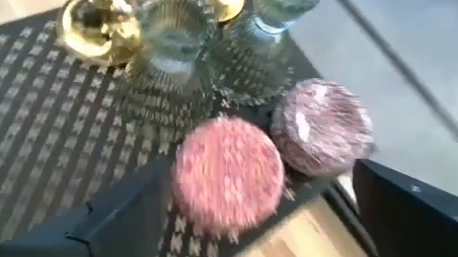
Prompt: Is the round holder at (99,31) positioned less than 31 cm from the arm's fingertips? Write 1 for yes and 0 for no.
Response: 1

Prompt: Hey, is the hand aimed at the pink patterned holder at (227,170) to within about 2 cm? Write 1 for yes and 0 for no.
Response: 0

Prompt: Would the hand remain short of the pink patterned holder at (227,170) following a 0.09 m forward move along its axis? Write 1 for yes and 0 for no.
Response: 0

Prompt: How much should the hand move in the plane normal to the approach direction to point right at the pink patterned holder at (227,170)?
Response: left 1.6 cm, down 3.5 cm

